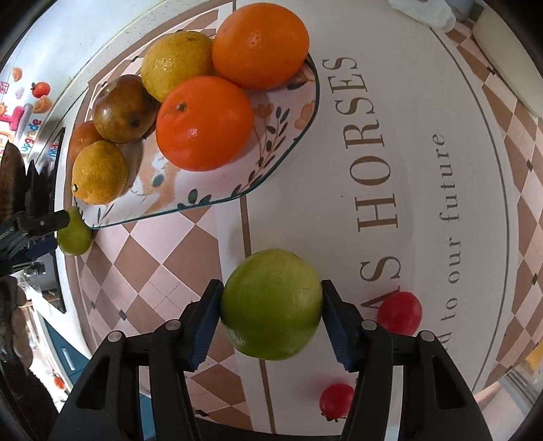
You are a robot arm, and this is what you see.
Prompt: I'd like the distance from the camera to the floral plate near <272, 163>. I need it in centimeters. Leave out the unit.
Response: 10.8

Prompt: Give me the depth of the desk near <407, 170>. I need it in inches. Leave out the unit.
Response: 4.5

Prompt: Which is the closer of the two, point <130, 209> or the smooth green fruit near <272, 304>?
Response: smooth green fruit near <272, 304>

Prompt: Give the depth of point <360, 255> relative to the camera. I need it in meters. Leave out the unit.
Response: 0.125

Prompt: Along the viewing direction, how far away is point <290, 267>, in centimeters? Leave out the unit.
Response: 9.5

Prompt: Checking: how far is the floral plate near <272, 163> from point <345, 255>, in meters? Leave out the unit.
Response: 0.073

